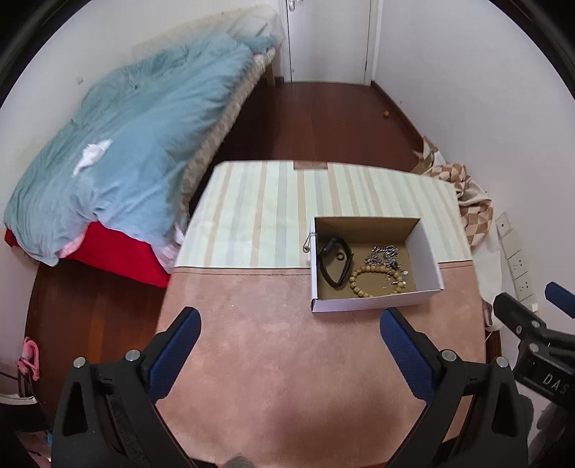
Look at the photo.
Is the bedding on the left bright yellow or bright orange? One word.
Neither

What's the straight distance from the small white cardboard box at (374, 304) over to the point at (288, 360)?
0.140 meters

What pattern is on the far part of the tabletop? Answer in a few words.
Pale green and beige stripes

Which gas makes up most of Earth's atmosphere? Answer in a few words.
Nitrogen gas

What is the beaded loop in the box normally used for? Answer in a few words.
Wearing on the wrist

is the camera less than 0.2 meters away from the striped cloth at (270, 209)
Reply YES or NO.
NO

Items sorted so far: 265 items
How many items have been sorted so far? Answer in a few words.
265 items

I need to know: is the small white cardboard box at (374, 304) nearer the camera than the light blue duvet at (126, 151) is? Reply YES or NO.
YES

